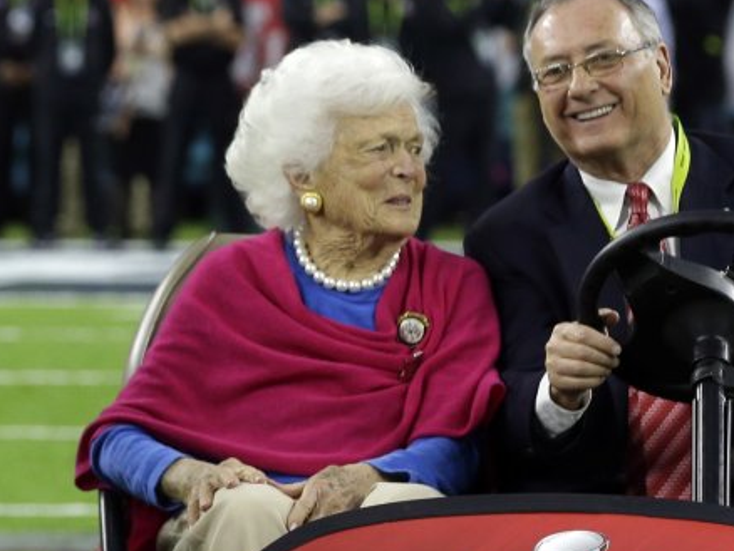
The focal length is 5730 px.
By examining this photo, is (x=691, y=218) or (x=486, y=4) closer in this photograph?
(x=691, y=218)

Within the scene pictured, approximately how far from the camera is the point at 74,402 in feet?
73.1

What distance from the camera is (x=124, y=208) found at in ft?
122

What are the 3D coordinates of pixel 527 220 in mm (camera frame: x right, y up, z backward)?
(245, 85, -8788)

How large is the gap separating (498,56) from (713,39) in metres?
1.46

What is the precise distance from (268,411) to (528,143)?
2814cm

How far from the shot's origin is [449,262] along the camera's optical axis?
8838 mm

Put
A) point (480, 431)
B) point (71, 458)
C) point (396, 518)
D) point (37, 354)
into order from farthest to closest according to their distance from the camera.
1. point (37, 354)
2. point (71, 458)
3. point (480, 431)
4. point (396, 518)

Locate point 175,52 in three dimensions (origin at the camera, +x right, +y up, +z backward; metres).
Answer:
(-1.19, 1.38, -35.45)

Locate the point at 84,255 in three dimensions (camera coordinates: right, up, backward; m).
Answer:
(-1.72, 0.12, -34.88)

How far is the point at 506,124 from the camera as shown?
3788cm

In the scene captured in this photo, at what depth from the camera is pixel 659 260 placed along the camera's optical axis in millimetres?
7627

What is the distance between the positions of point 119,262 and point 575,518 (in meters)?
27.0

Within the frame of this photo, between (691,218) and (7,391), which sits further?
(7,391)

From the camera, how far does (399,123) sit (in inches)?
348

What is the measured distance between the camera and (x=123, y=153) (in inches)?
1484

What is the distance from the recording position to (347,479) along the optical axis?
26.4ft

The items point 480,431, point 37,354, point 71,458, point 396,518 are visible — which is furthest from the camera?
point 37,354

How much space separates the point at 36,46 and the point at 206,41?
4.23 ft

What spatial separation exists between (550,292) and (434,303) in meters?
0.18

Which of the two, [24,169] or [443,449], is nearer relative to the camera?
[443,449]

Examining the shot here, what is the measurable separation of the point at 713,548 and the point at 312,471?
1553 mm

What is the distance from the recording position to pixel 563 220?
8.77m
